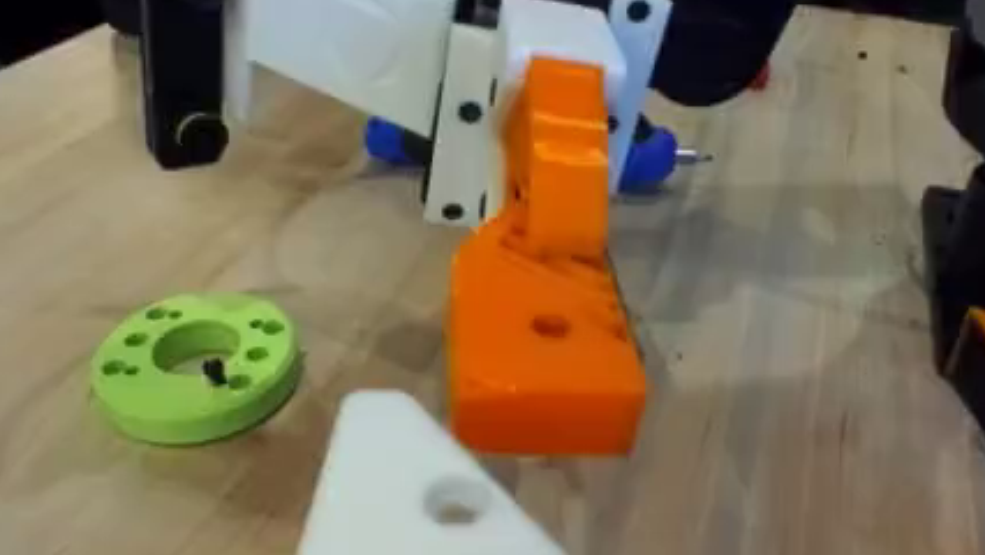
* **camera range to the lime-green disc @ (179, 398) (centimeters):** 35.8
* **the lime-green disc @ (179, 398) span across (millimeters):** 87
